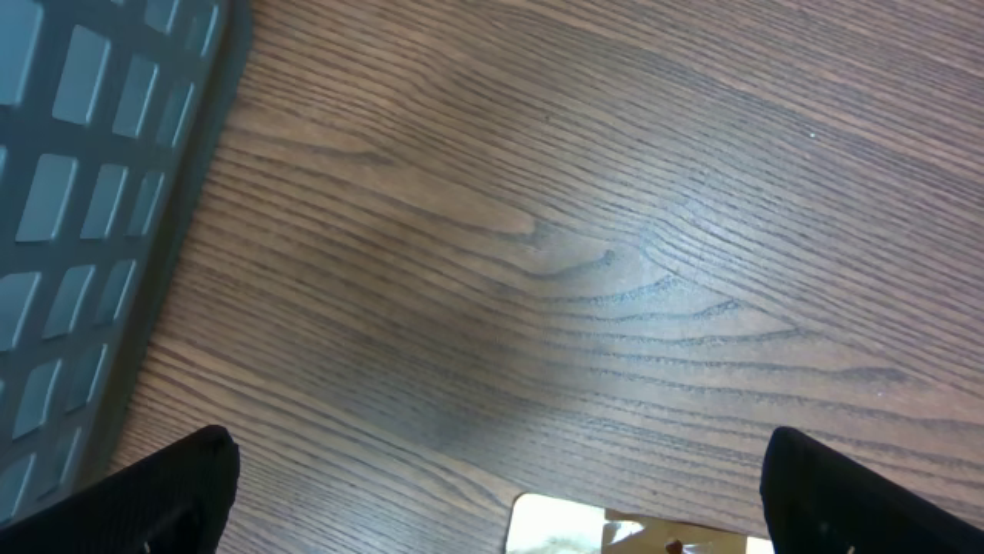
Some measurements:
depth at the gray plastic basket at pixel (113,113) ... 6.2 inches.
